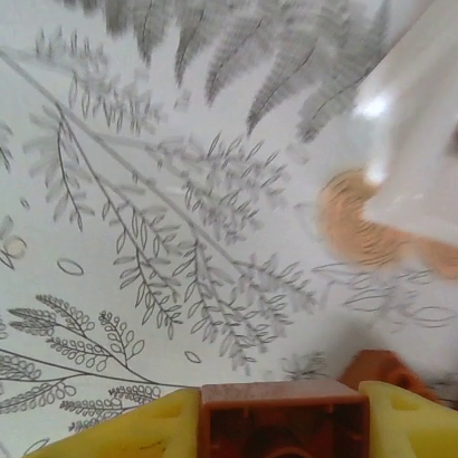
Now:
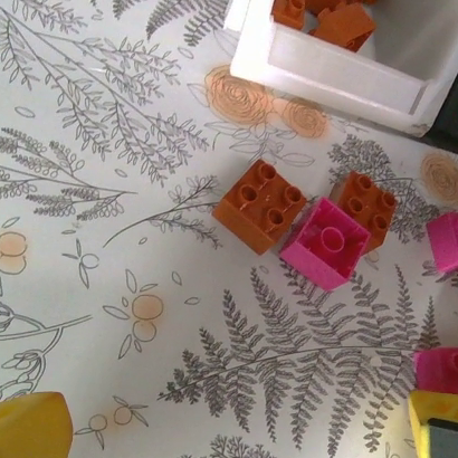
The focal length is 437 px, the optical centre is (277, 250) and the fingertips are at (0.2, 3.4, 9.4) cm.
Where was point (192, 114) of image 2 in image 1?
[298, 254]
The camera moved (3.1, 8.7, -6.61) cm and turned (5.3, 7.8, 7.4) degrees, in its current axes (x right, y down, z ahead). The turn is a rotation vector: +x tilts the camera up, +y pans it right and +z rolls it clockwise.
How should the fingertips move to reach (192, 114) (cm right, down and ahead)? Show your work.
Match in image 1: (298, 254)
Lens distortion: small
With the camera's turn undone = (298, 254) rotated by (-5.3, -7.8, -7.4) degrees = (241, 296)
Parallax in y = 296 − 114 = 182 px
Pixels from centre = 296 − 250 = 46 px
Depth = (focal length × move down − pixels from centre × move ahead) ÷ parallax = (437 × 8.7 − 46 × (-6.61)) ÷ 182 = (3801.9 − (-304.06)) ÷ 182 = 4105.96 ÷ 182 = 22.6 cm
Right of the camera = (x − centre x) × depth ÷ focal length = (192 − 277) × 22.6 ÷ 437 = -4.4 cm
Down from the camera = (y − centre y) × depth ÷ focal length = (114 − 250) × 22.6 ÷ 437 = -7.0 cm
Offset = (right, down, depth) − fingertips = (-4.4, -7.0, 22.6) − (0.2, 3.4, 9.4) = (-4.6, -10.4, 13.2) cm
Would the fingertips close on that exact spot? no
